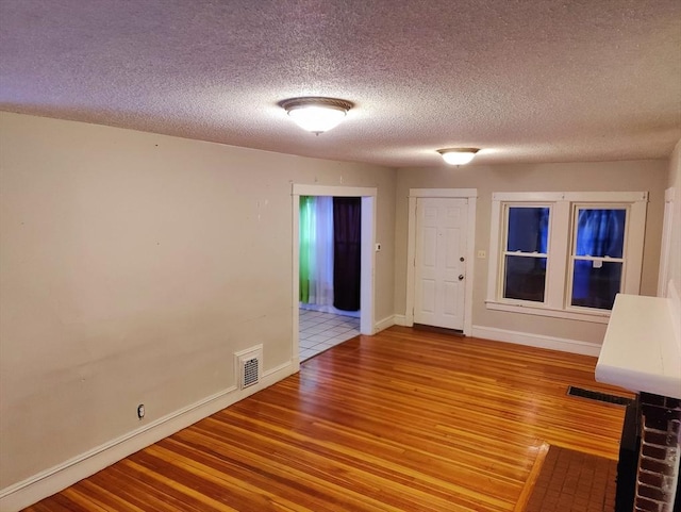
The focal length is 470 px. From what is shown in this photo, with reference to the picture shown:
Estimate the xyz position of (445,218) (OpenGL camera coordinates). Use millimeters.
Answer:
(1442, 512, -6445)

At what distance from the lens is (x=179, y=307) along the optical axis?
367 cm

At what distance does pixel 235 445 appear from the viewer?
3.50m

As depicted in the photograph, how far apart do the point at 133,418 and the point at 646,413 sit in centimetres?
317

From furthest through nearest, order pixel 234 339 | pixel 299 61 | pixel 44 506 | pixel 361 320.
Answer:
1. pixel 361 320
2. pixel 234 339
3. pixel 44 506
4. pixel 299 61

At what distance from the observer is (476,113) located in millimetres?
2525

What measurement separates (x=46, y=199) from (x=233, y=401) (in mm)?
2323

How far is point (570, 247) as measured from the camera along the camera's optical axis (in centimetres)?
567

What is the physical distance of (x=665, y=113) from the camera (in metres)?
2.46

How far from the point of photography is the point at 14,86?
202cm

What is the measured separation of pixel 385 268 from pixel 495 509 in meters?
4.09

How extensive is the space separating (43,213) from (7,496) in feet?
5.39

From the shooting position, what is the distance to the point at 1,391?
2645mm

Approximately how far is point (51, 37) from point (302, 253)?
21.6 ft

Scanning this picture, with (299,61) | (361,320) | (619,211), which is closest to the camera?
(299,61)

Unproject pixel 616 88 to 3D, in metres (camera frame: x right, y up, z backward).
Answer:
(1.15, 0.69, -1.94)

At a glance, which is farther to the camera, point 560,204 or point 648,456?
point 560,204

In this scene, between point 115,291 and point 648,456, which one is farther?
point 115,291

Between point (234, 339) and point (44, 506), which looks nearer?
point (44, 506)

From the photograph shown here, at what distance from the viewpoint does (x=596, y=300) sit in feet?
19.1

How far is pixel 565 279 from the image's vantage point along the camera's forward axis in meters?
5.71

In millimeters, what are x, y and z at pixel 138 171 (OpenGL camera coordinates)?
(-1431, 596, -3324)

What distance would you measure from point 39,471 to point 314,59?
115 inches
